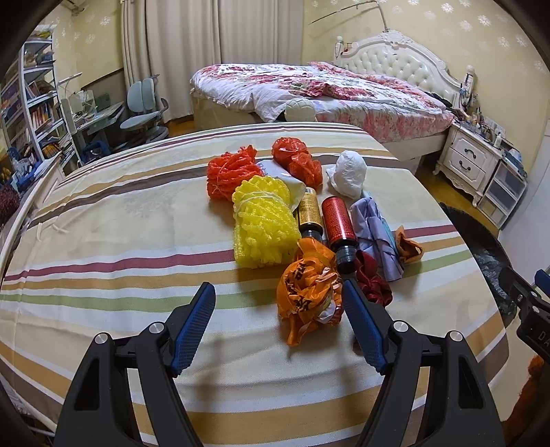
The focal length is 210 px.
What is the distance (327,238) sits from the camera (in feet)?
0.583

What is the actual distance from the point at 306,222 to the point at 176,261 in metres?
0.116

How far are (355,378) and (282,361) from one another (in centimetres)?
5.1

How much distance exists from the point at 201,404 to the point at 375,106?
1.026 metres

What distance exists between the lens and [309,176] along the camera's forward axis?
21.1cm

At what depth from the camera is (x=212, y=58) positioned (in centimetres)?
191.7

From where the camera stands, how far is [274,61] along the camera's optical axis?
7.580 ft

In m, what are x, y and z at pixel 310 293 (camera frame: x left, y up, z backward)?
(-0.018, -0.035, -0.113)

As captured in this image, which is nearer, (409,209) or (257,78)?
(409,209)

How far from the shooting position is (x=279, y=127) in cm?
37.6

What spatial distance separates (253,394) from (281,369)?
0.025m

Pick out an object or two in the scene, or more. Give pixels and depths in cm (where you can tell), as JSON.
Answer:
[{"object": "yellow foam net", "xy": [263, 224]}, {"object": "crumpled orange plastic bag", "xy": [306, 292], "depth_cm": 11.6}, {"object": "gold bottle", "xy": [309, 215], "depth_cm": 17.5}, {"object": "red bottle", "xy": [339, 224], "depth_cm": 17.1}, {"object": "dark red ribbon wad", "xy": [373, 282], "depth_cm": 13.0}]

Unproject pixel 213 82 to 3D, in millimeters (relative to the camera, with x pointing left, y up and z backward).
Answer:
(408, 943, -1045)

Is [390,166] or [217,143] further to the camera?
[217,143]

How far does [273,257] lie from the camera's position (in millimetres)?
140

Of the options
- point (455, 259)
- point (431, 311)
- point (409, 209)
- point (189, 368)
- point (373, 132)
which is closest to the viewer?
point (189, 368)

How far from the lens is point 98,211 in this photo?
21.5 cm

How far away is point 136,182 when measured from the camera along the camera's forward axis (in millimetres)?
258
